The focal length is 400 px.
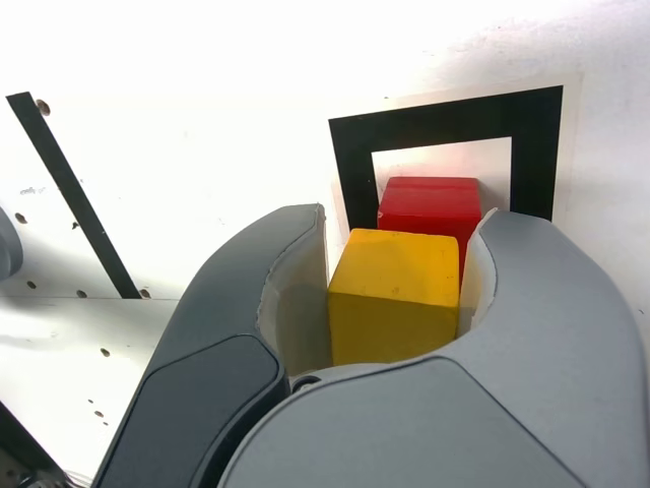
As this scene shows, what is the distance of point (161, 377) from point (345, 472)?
0.121 ft

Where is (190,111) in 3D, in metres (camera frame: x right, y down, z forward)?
(-0.068, -0.068, 0.203)

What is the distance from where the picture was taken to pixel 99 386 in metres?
0.39

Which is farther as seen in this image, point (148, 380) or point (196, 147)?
point (196, 147)

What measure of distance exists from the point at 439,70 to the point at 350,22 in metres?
0.04

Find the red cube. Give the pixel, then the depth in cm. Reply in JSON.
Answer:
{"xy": [430, 205], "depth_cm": 16.2}

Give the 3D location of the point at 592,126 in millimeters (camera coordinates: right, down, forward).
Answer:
(109, -48, 158)

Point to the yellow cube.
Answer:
[393, 295]

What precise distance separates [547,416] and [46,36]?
26.3cm

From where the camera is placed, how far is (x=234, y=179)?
0.22 metres

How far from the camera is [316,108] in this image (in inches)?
7.27

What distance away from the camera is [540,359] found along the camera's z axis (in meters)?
0.06

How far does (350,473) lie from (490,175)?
0.16 m

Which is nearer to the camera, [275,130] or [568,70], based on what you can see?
[568,70]

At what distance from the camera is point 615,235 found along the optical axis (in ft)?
0.58

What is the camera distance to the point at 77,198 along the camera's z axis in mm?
257

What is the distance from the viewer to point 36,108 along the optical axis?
229 mm

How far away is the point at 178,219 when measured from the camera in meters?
0.24

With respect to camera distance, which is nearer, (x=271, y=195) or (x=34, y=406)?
(x=271, y=195)
